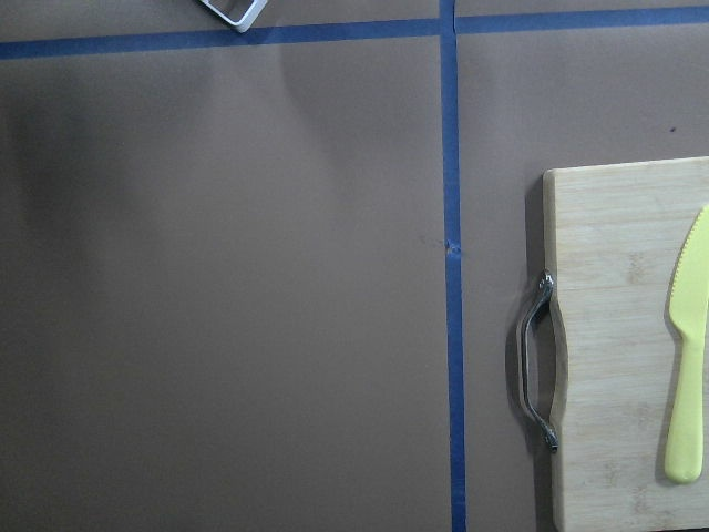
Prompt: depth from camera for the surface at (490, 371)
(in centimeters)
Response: 32.9

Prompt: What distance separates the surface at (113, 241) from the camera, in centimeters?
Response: 31.7

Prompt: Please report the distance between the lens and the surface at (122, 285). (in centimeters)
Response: 32.1

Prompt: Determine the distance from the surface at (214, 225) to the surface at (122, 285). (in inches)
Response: 2.7

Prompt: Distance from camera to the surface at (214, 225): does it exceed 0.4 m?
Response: no

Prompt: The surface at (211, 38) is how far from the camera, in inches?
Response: 12.0

